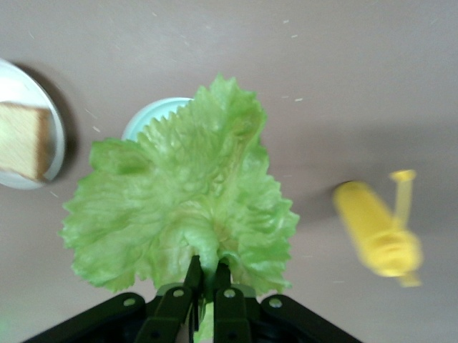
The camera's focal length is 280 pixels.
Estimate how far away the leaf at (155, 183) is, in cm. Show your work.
Physical span ~ 10.8 cm
Edge pixels: (78, 182), (280, 186)
Apparent span = sqrt((280 - 78)**2 + (186 - 182)**2) = 202 px
Distance from the camera = focal length * physical span / apparent span = 280 * 10.8 / 202 = 15.0 cm
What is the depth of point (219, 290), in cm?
12.0
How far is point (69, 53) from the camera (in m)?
0.39
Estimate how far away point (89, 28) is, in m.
0.38
